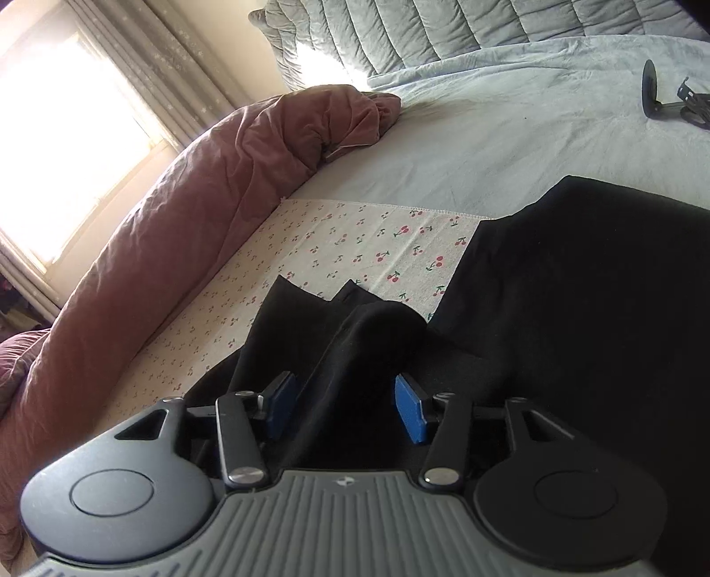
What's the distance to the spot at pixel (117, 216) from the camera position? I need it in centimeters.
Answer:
188.1 cm
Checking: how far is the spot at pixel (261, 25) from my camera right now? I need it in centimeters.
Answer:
109.2 cm
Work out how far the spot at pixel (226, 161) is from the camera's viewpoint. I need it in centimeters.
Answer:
57.8 cm
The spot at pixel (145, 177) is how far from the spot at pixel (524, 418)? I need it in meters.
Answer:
2.494 m
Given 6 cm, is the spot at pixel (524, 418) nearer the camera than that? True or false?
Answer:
false
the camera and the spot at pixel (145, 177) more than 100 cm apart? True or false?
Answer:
true
